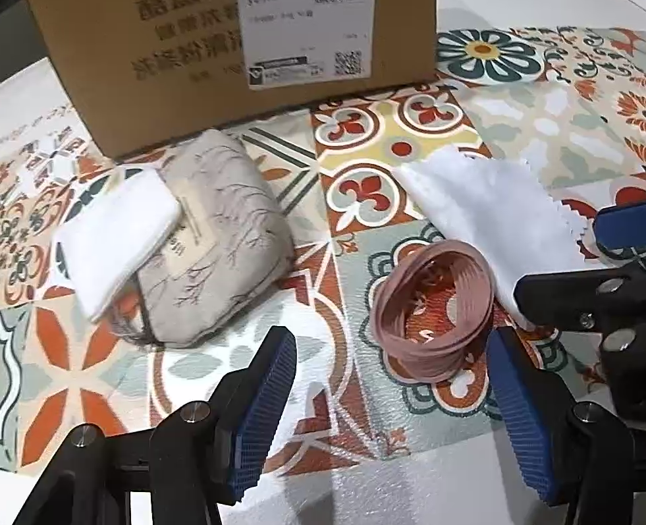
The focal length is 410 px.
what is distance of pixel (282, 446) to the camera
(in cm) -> 13.4cm
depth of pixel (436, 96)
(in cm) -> 22.7cm
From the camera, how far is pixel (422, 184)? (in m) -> 0.175m
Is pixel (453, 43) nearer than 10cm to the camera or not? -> No
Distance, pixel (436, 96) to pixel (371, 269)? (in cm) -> 13.0cm
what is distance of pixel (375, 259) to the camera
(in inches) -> 6.7in
